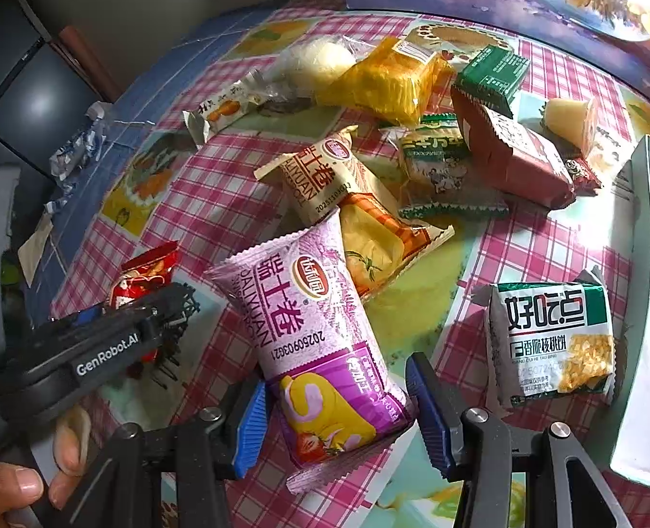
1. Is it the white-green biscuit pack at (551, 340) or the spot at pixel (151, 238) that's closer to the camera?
white-green biscuit pack at (551, 340)
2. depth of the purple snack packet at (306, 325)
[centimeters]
9.6
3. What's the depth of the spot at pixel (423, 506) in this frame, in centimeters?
10.3
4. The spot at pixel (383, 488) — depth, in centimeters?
11.2
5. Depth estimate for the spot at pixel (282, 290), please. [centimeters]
10.3
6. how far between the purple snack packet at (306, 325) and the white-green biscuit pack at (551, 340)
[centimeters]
10.4
